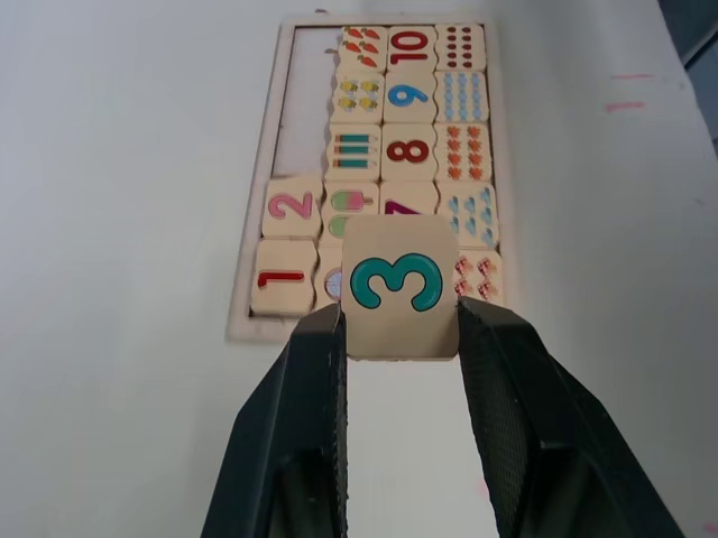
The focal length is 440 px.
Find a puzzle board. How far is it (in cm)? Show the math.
Pixel: (385, 111)
Endpoints: (252, 181), (507, 165)
Apparent span = √((507 − 252)² + (181 − 165)²) = 256 px
Actual span ≈ 12.9 cm
Depth = focal length × actual span / apparent span = 440 × 12.9 / 256 = 22.2 cm
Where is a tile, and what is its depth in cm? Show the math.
Pixel: (462, 151)
Endpoints: (434, 152), (490, 152)
Apparent span = 490 − 434 = 56 px
Actual span ≈ 2.8 cm
Depth = focal length × actual span / apparent span = 440 × 2.8 / 56 = 22.0 cm
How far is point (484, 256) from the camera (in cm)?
20.1
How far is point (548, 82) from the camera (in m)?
0.242
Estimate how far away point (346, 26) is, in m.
0.266
